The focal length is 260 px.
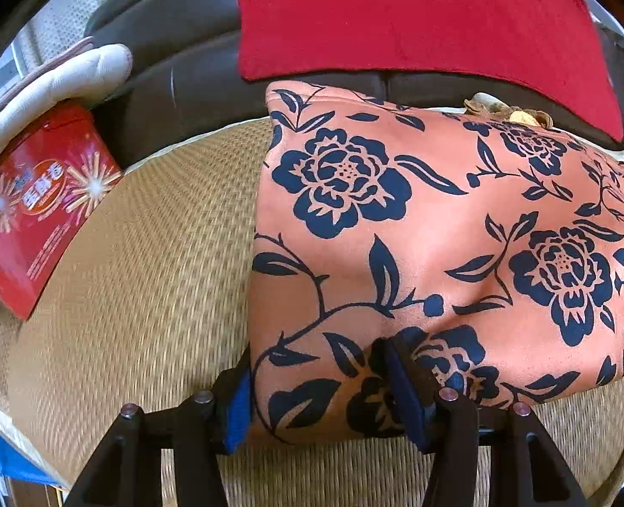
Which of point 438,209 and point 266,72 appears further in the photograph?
point 266,72

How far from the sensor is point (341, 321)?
0.372 ft

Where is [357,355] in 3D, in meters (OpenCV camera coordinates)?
(0.020, 0.044, 0.107)

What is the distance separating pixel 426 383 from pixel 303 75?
0.37 metres

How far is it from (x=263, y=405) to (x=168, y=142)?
1.332ft

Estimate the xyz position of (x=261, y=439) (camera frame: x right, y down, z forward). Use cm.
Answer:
(-2.3, 7.9, 9.2)

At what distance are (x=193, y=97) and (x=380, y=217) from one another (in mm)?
348

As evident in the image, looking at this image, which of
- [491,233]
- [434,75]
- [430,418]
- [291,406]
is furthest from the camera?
[434,75]

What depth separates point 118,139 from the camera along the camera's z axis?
1.098ft

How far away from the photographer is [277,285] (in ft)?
0.39

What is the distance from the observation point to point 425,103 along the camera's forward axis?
304mm

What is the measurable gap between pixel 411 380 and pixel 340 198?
0.306 ft

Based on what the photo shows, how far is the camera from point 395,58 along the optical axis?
270mm

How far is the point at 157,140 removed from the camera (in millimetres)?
344

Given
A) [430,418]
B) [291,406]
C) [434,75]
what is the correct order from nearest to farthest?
1. [430,418]
2. [291,406]
3. [434,75]

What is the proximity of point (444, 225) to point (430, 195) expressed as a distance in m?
0.02

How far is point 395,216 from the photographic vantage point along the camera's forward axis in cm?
13.0

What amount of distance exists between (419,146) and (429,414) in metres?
0.15

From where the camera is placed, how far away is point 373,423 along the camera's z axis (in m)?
0.09

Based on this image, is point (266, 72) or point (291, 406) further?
point (266, 72)

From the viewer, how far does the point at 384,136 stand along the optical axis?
0.15 meters

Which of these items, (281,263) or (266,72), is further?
(266,72)

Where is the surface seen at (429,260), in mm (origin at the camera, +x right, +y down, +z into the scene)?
(59, 3, 124)
